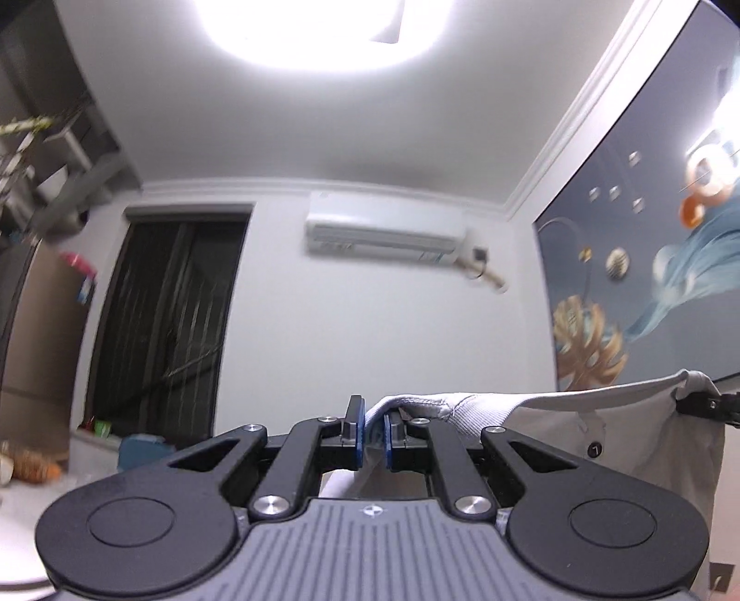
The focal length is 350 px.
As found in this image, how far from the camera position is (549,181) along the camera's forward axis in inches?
60.69

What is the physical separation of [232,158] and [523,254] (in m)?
1.748

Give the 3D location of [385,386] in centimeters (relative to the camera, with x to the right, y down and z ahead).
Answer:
(5.6, 30.5, 163.6)

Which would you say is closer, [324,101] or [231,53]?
[231,53]

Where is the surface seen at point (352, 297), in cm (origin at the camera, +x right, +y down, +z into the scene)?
(-10.5, -12.8, 175.3)

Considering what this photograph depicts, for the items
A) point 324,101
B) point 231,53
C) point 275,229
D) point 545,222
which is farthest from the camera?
point 275,229

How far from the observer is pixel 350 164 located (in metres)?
1.754

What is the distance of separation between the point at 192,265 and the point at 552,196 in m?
2.044

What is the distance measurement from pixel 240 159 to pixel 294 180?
1.156ft

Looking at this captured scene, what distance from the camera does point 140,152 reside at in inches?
59.13

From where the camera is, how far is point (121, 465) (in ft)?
4.002

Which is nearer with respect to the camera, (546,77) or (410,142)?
(546,77)

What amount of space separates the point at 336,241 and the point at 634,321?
56.34 inches

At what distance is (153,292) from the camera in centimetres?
173.2

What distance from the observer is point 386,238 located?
5.683ft

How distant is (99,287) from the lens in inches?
63.19

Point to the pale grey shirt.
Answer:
(615, 444)

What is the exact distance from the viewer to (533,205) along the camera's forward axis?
5.657 feet
